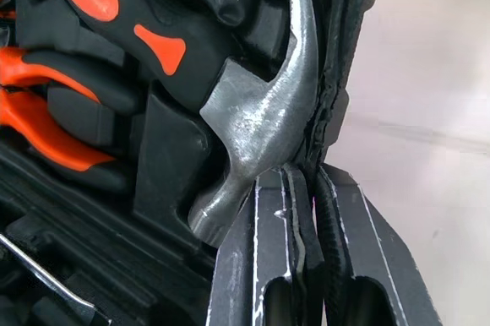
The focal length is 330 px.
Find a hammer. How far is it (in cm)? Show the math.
Pixel: (261, 113)
Endpoints: (221, 75), (310, 118)
Size in pixels = sqrt((310 - 221)^2 + (118 - 75)^2) = 99 px
Physical size: about 2.9 cm
Distance from the camera = focal length * physical size / size in pixels = 330 * 2.9 / 99 = 9.7 cm
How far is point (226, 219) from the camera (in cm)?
10.8
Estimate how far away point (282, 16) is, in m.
0.093
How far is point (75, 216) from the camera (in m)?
0.133
